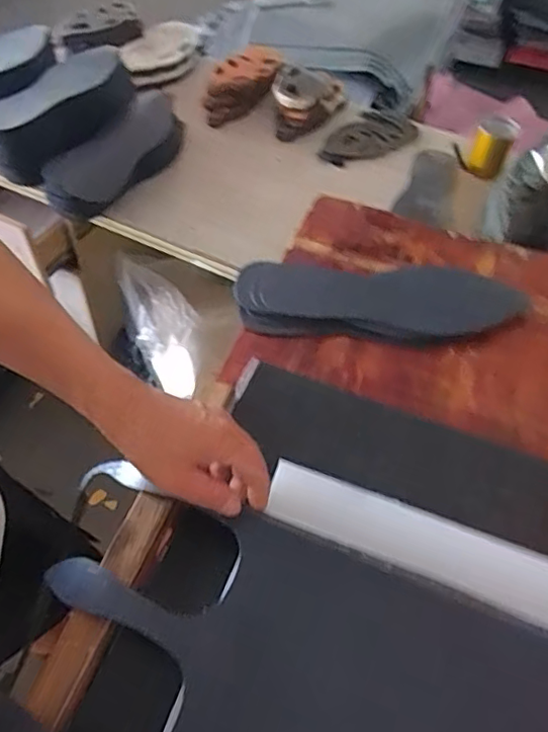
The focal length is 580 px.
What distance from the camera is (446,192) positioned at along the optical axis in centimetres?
99.3

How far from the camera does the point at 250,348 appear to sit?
0.664 m

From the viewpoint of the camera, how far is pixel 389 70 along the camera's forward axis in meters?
1.619

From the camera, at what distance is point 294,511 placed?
507mm

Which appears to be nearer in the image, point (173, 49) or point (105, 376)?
point (105, 376)

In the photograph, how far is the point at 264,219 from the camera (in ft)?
3.254

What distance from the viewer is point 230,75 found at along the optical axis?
1142 mm

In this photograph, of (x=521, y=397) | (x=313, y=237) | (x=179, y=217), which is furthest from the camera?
(x=179, y=217)

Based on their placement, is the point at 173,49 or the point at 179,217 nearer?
the point at 179,217

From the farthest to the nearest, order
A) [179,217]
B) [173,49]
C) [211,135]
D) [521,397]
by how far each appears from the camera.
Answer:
[173,49]
[211,135]
[179,217]
[521,397]

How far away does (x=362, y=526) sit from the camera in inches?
19.71

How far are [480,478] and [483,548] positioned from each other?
0.092m

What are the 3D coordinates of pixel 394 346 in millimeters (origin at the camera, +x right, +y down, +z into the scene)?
(139, -23, 657)

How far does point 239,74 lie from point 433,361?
0.819m

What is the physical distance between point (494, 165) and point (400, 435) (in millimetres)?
709

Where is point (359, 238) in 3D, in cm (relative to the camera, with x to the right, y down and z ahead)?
(11.6, -17.4, 77.3)

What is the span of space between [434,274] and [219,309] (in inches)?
25.76

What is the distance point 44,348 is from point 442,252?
534 mm

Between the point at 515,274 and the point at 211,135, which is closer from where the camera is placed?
the point at 515,274

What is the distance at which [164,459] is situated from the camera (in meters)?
0.448

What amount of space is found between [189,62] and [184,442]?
3.517ft

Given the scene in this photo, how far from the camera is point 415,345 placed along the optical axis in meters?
0.655

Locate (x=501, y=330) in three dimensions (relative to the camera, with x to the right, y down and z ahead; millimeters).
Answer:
(268, -42, 672)
